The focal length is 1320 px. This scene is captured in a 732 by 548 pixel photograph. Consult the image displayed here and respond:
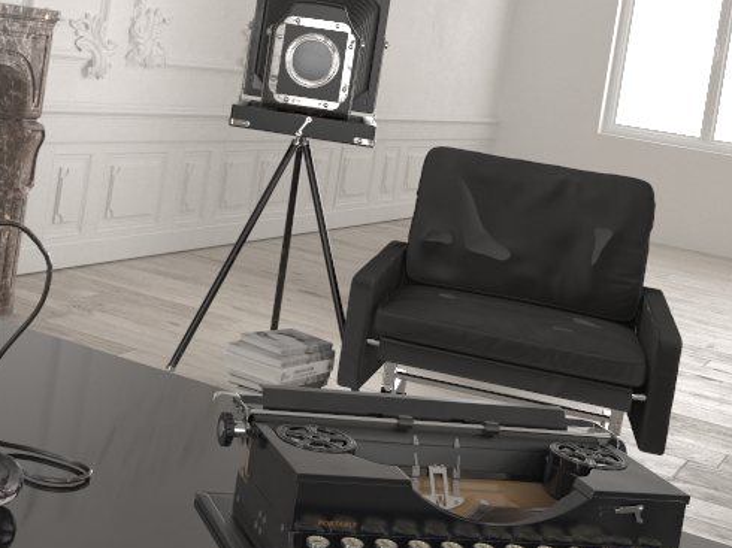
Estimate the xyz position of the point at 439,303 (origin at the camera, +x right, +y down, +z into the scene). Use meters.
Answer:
(0.23, 0.09, 4.22)

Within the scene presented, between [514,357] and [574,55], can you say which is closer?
[514,357]

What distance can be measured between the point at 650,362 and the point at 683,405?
1.81 meters

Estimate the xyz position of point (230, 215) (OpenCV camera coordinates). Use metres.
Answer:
(-0.79, -0.34, 7.77)

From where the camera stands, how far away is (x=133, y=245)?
22.4ft

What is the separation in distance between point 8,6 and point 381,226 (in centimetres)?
517

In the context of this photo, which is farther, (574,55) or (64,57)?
(574,55)

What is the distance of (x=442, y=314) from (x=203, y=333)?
1707 mm

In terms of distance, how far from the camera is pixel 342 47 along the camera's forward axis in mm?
4565

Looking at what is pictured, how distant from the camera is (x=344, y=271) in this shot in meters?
7.60

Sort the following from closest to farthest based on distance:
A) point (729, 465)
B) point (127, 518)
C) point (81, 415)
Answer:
1. point (127, 518)
2. point (81, 415)
3. point (729, 465)

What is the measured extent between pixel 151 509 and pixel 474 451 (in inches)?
10.8

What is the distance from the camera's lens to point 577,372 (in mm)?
4007

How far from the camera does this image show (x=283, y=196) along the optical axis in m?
8.31

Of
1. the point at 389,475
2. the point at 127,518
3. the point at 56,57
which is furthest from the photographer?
the point at 56,57

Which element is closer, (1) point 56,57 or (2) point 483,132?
(1) point 56,57

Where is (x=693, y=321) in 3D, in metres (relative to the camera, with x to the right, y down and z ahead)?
(1.85, 0.25, 7.90)

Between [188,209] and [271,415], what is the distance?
628cm

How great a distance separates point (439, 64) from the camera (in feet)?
34.1

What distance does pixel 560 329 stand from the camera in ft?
13.5

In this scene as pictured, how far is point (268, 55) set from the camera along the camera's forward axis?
4597 mm

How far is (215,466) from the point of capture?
1.24 m

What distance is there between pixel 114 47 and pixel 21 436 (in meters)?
5.25
